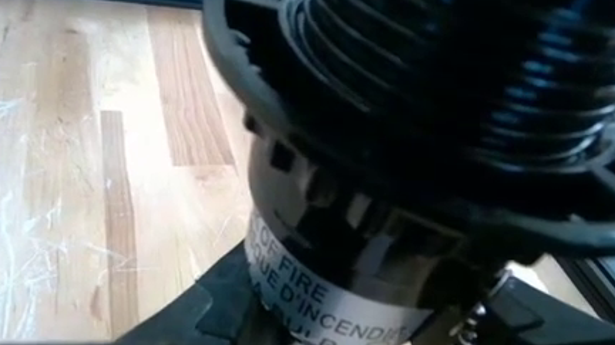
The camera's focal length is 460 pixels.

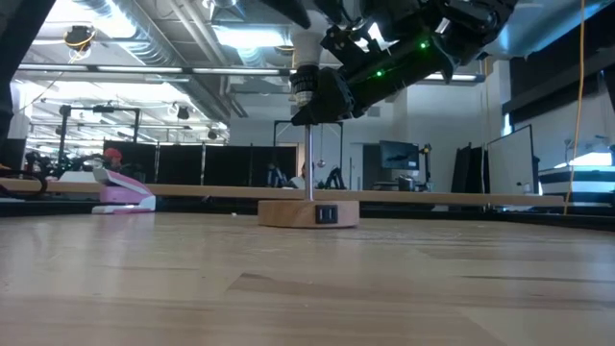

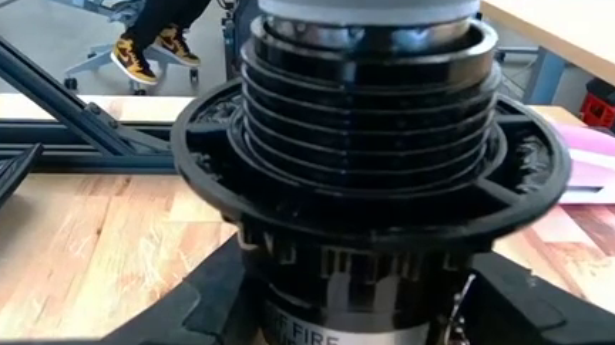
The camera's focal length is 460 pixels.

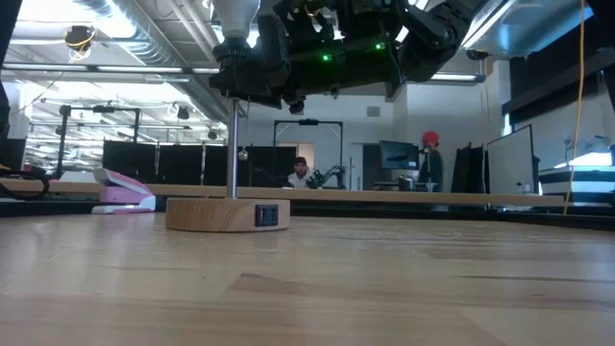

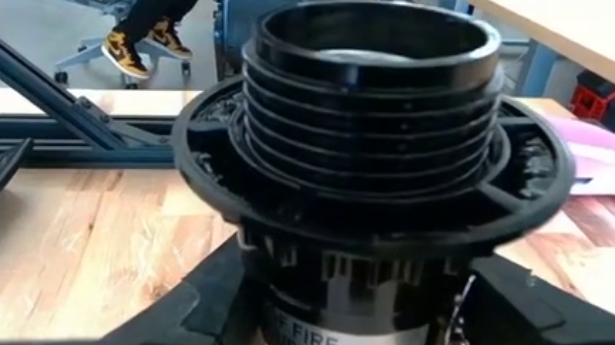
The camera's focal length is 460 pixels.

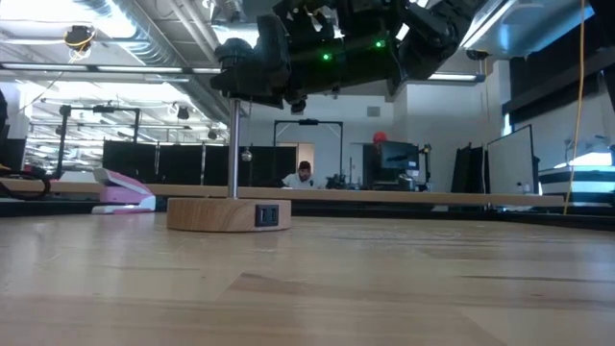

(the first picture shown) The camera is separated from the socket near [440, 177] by 52 millimeters.
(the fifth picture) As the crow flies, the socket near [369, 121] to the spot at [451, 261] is 23 millimeters.
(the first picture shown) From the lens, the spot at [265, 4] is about 65 millimeters away.
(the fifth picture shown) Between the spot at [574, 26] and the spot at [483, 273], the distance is 769 millimeters.
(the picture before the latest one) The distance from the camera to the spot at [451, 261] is 65 millimeters.
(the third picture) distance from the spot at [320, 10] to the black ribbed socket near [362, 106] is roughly 14 millimeters
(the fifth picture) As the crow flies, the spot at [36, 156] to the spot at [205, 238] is 167 millimeters.
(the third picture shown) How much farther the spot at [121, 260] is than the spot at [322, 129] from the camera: 247 millimeters.
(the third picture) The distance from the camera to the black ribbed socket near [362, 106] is 60 millimeters.
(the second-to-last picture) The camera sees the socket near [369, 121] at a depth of 63 millimeters.
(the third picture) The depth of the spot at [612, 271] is 346 millimeters.
